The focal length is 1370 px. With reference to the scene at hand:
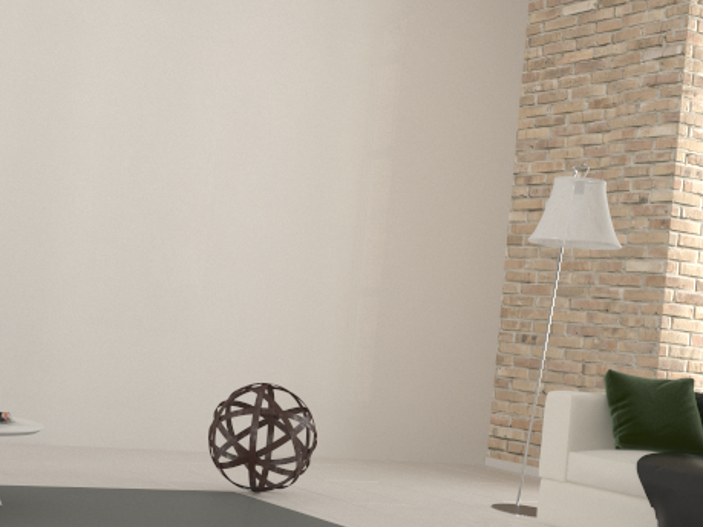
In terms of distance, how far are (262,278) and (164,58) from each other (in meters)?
1.53

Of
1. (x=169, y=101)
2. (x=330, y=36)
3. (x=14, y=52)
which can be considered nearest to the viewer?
(x=14, y=52)

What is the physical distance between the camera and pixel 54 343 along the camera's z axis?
26.3 ft

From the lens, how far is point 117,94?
8.22 m

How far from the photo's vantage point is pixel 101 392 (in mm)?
8184

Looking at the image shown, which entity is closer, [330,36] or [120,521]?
[120,521]

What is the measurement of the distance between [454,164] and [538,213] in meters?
0.68

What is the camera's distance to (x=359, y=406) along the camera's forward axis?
9192 mm

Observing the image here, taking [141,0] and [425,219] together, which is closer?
[141,0]

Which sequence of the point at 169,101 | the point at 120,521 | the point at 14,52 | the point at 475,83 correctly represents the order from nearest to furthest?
the point at 120,521
the point at 14,52
the point at 169,101
the point at 475,83

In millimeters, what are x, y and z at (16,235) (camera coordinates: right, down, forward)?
(-1964, -166, 7882)

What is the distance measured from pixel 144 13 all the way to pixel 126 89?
49cm

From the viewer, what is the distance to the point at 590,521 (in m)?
5.87

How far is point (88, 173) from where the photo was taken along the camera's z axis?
8126 mm

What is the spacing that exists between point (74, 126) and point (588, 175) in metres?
3.44

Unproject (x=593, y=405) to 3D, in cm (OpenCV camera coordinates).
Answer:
(106, 63, 611)

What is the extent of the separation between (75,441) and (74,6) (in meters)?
2.60

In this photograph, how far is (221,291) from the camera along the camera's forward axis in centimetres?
862

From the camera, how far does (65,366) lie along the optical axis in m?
8.06

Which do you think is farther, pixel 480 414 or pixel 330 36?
pixel 480 414

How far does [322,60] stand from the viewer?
901 centimetres

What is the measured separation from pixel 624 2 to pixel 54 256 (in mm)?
4085

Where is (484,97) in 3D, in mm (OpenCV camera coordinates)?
(935, -1176, 9744)
